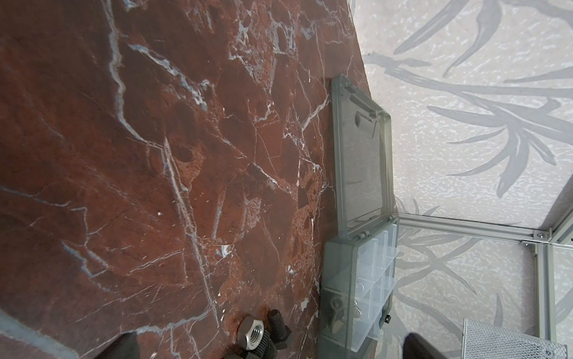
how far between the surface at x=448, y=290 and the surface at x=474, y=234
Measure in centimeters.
Roughly 18.6 cm.
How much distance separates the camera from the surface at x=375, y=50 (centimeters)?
47.7 cm.
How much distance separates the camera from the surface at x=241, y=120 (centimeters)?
The depth is 21.3 cm.
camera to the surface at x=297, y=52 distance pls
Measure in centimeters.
About 28.1 cm from the camera.
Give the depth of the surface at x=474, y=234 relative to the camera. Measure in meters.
Maybe 0.831 m.
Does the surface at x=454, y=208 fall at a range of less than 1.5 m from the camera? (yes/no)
yes
